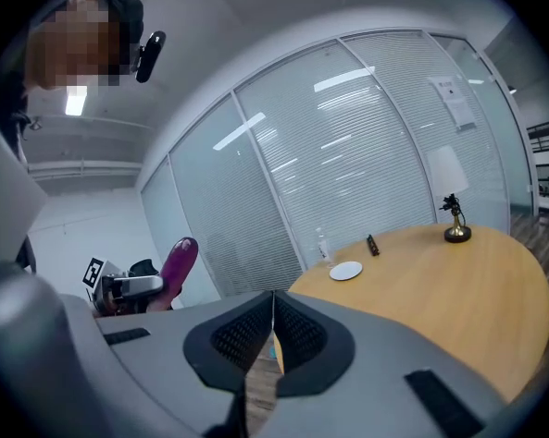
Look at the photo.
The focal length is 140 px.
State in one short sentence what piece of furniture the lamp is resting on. The lamp is on the wooden table.
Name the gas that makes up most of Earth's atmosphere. Nitrogen
whether the point at (324,276) is farther from the viewer than the eggplant at (178,262)
True or false? true
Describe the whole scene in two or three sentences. A wide-angle view from a gripper shows an indoor room with glass partition walls and closed blinds. A rounded wooden table on the right holds a small lamp, a dark slender object, a white disc and a clear bottle. On the left, another gripper is near a shiny purple object, and a person with a blurred face is at the top.
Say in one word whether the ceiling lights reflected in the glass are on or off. On
Give me the range from the camera to the point at (180,265). Tell me briefly. Close to 20.2cm.
Taking depth into account, what's the distance between the point at (244,164) and the eggplant at (178,262)? Tell me briefly. ~109.1cm
